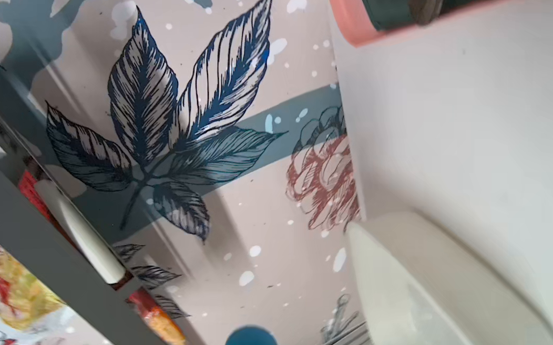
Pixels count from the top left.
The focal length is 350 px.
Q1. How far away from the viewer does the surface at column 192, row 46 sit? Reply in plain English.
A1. Relative to the camera, the surface at column 192, row 46 sits at a depth of 0.471 m.

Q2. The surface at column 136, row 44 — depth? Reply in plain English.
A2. From the look of it, the surface at column 136, row 44 is 0.451 m from the camera.

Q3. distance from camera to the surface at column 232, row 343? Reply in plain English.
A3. From the look of it, the surface at column 232, row 343 is 0.159 m from the camera.

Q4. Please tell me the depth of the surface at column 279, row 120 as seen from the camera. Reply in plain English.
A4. The distance from the camera to the surface at column 279, row 120 comes out to 0.552 m.

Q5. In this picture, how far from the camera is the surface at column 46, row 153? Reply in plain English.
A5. The surface at column 46, row 153 lies at roughly 0.475 m from the camera.

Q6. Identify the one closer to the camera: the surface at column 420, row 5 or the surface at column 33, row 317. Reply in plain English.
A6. From the camera's viewpoint, the closer of the surface at column 420, row 5 and the surface at column 33, row 317 is the surface at column 420, row 5.

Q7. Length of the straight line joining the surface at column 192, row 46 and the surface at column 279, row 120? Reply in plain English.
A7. The segment joining the surface at column 192, row 46 and the surface at column 279, row 120 has a length of 0.156 m.

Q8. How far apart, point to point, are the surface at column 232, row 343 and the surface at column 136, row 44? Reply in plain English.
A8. The actual distance between the surface at column 232, row 343 and the surface at column 136, row 44 is close to 0.390 m.

